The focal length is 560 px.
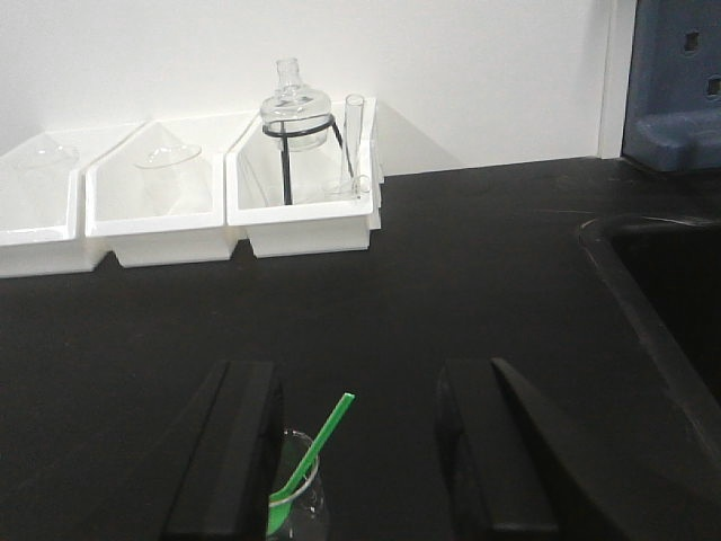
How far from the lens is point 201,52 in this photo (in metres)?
0.725

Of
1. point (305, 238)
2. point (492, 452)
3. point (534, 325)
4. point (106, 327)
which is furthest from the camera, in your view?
point (305, 238)

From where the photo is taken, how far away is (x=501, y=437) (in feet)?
0.295

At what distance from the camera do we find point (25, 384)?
0.483 metres

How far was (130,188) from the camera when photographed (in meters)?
0.642

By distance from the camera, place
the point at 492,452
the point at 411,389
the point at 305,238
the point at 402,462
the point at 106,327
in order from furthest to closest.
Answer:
the point at 305,238
the point at 106,327
the point at 411,389
the point at 402,462
the point at 492,452

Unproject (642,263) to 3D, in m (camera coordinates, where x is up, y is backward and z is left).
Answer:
(-0.010, -0.528, -0.266)

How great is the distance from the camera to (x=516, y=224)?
619mm

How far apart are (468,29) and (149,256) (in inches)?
18.42

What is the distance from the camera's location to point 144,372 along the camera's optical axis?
476 millimetres

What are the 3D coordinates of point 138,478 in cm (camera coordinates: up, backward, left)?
(-3.2, -7.9, 3.1)

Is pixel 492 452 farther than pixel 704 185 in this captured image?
No

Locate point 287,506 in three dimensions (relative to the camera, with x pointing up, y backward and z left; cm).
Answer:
(-12.9, -28.5, 3.6)

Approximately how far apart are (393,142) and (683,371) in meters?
0.474

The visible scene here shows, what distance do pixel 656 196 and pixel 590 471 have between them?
2.103 ft

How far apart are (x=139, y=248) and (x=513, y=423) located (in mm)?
598

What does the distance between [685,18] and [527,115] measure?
200 mm

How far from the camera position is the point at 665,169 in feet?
2.118

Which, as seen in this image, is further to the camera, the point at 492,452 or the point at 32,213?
the point at 32,213

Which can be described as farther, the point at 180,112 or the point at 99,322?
the point at 180,112

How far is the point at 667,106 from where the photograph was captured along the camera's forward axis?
694 mm

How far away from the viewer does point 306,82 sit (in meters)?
0.737

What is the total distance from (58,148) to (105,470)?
54.6 cm
